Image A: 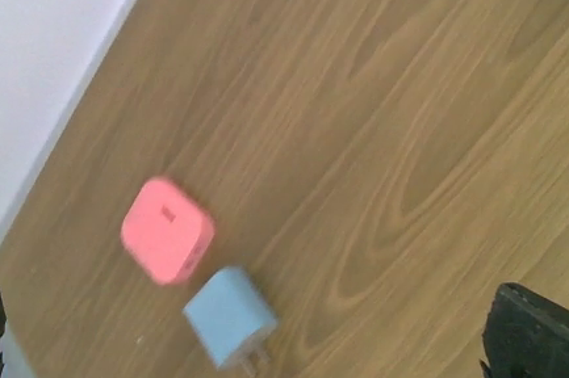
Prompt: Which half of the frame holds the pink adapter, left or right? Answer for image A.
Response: left

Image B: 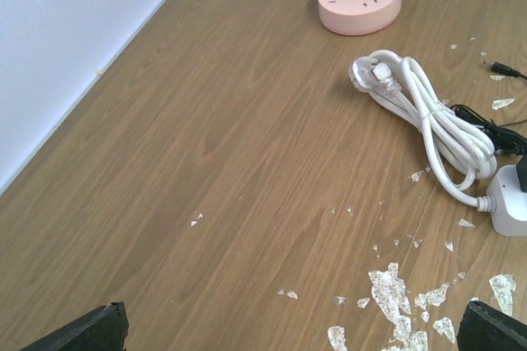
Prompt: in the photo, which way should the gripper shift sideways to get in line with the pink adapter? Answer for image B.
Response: right

